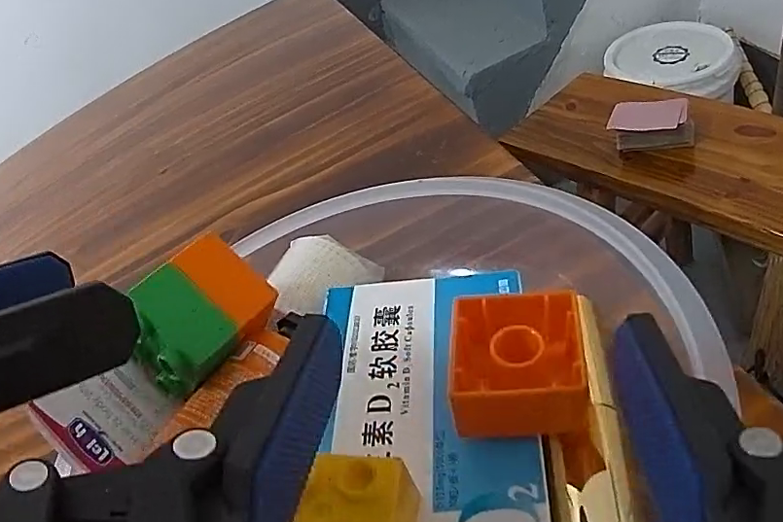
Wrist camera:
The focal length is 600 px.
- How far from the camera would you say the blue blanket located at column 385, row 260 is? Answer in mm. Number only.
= can't see any blue blanket
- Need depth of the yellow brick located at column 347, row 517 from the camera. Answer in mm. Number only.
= 106
